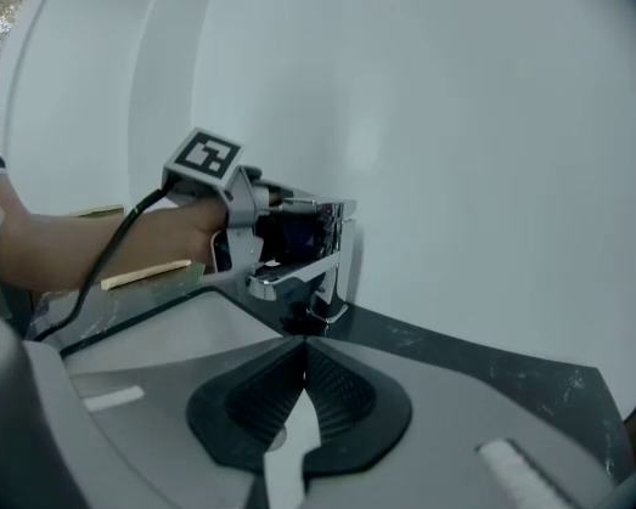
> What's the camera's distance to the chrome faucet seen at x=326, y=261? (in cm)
20 centimeters
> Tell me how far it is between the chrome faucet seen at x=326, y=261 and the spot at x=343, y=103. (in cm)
24 centimeters
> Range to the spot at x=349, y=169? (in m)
0.26 meters
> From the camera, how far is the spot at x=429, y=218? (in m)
0.23 meters
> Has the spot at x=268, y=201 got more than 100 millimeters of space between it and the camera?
Yes
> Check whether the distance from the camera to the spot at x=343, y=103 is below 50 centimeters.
Yes
